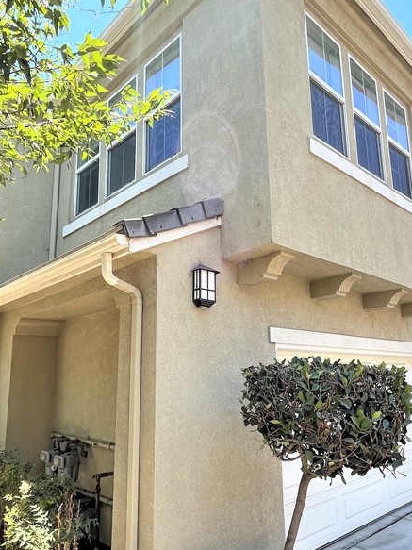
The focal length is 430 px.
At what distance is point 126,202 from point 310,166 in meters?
3.00

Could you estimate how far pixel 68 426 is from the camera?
23.0 feet

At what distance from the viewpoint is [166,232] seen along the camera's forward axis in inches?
174

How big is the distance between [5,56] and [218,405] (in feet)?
11.7

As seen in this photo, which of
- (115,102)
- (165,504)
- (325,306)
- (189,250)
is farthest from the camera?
(115,102)

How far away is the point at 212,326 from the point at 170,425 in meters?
1.14

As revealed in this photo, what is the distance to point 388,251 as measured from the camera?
6386 mm

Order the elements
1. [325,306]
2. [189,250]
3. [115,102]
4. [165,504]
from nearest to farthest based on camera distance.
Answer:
[165,504] → [189,250] → [325,306] → [115,102]

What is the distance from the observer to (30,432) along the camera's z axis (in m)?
7.07

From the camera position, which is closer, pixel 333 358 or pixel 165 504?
pixel 165 504

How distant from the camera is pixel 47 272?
515cm

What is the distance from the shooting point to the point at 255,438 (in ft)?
15.8

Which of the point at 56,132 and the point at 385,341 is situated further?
the point at 385,341

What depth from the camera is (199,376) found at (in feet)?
14.6

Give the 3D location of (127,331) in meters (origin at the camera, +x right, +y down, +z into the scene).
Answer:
(-0.82, 0.61, 4.55)

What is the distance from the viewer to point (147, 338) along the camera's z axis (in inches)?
170

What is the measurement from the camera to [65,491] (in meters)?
4.55

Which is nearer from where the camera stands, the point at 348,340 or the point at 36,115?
the point at 36,115

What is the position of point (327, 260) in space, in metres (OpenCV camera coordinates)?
(1.49, -0.16, 5.25)

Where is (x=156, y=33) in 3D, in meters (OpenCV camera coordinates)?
(-0.77, -3.79, 7.06)

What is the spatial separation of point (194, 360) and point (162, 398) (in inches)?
21.5

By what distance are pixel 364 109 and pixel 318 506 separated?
19.7 ft

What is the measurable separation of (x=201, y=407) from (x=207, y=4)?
5.35 m
